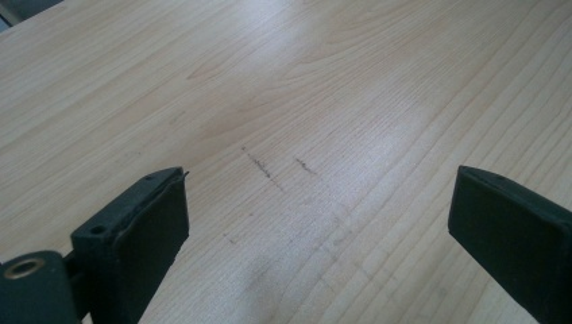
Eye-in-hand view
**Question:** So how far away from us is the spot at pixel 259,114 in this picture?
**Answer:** 0.208 m

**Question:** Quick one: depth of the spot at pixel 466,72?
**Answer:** 0.213 m

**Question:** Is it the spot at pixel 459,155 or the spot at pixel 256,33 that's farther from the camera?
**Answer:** the spot at pixel 256,33

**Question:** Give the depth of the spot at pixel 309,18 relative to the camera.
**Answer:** 0.251 m

